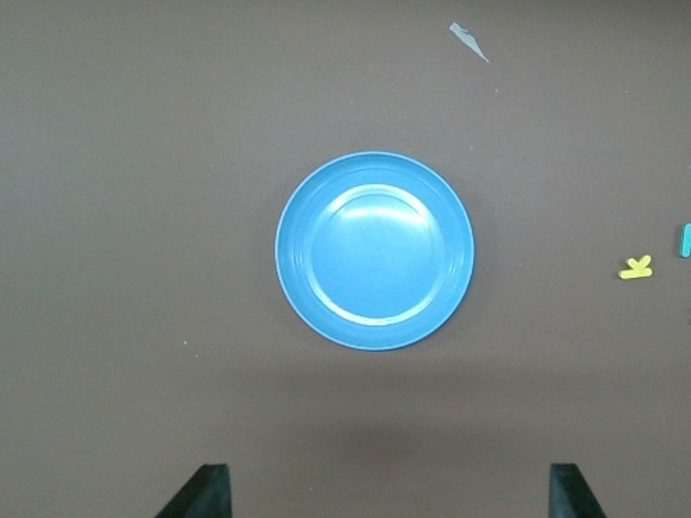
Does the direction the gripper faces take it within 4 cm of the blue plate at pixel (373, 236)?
No.
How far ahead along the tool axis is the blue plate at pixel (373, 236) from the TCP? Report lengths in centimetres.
40 cm.
